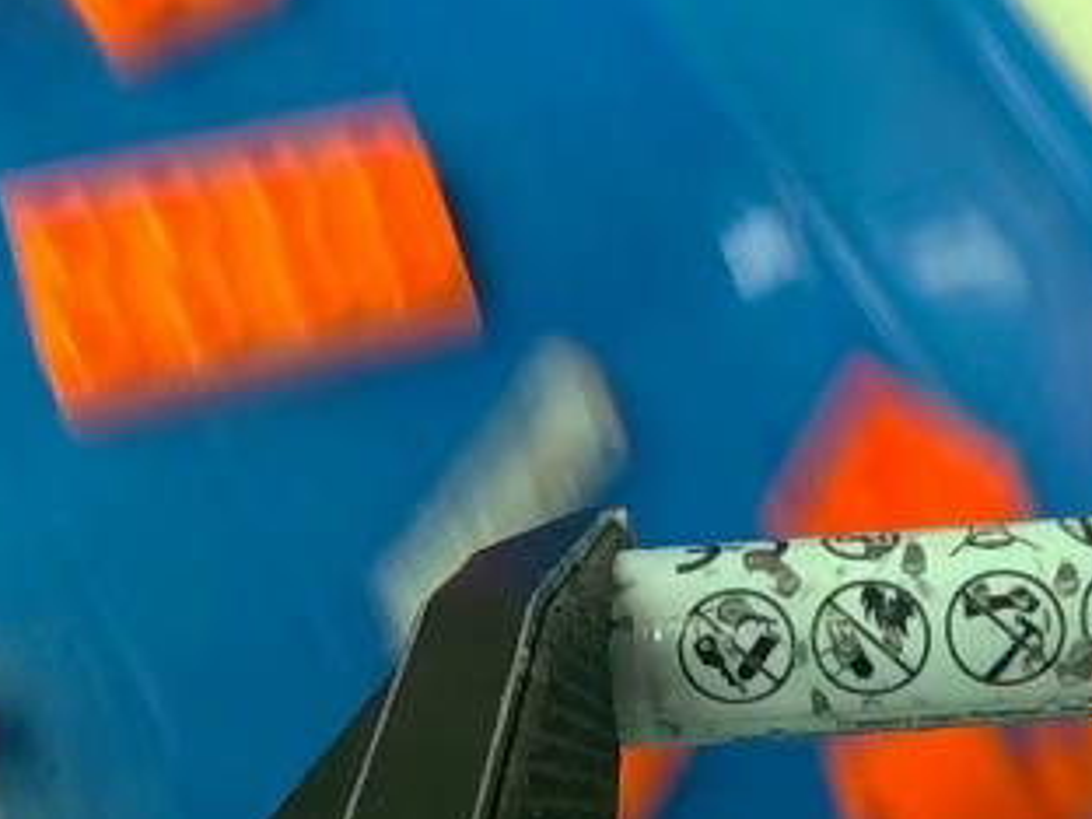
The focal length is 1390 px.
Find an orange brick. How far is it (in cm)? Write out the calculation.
Pixel: (218, 264)
Edge pixels: (25, 305), (446, 215)
Size in the image = sqrt((446 - 25)^2 + (305 - 215)^2) = 431 px
Real size ≈ 6.1 cm
Distance = focal length * real size / size in the image = 1390 * 6.1 / 431 = 19.7 cm
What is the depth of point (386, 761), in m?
0.068
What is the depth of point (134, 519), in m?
0.191
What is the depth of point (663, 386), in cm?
21.3
